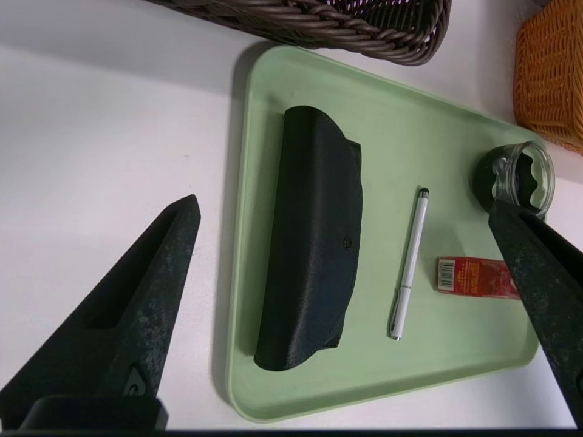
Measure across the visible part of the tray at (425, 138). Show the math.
Real size ~ 27.2 cm
Edge pixels: (379, 397), (400, 85)
Apparent size = sqrt((400 - 379)**2 + (397 - 85)**2) = 313 px
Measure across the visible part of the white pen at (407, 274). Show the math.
Real size ~ 13.8 cm
Edge pixels: (394, 339), (426, 188)
Apparent size = sqrt((426 - 394)**2 + (339 - 188)**2) = 154 px
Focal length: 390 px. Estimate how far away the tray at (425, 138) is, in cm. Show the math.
Distance = focal length * real size / apparent size = 390 * 27.2 / 313 = 33.9 cm
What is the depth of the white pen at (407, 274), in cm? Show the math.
Distance = focal length * real size / apparent size = 390 * 13.8 / 154 = 34.9 cm
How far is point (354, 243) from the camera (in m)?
0.29
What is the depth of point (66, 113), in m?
0.22
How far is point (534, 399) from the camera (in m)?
0.47
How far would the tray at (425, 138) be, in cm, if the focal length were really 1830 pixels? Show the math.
Distance = focal length * real size / apparent size = 1830 * 27.2 / 313 = 159.0 cm
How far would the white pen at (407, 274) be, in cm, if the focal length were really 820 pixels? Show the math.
Distance = focal length * real size / apparent size = 820 * 13.8 / 154 = 73.5 cm
